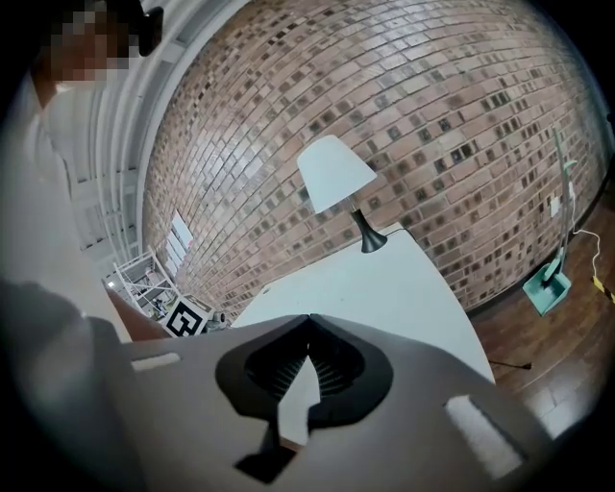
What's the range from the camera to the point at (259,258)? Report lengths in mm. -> ~812 mm
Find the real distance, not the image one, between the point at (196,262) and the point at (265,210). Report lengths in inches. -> ~39.0 in
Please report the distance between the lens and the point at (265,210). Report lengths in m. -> ~0.675 m
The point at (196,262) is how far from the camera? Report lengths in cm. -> ~112.4 cm
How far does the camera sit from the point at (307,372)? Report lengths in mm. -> ~198 mm
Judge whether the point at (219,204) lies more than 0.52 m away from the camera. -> Yes
